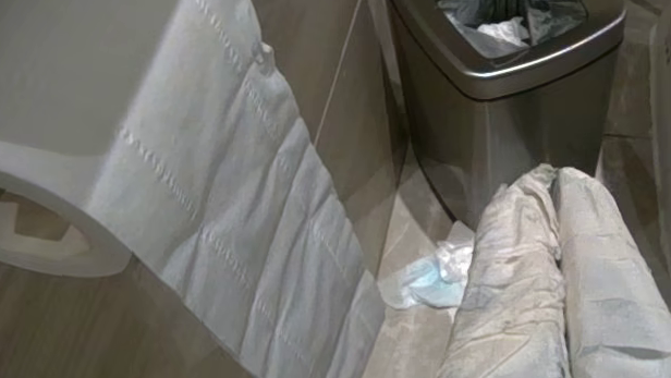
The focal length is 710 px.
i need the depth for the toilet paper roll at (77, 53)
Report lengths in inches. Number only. 8.1
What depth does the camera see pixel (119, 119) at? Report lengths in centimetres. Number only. 20.5
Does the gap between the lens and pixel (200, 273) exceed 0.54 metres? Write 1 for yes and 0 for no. 0
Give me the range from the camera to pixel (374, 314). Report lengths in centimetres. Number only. 44.5
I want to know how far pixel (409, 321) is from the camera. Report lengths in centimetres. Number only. 81.5
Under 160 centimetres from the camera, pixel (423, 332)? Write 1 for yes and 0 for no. 1
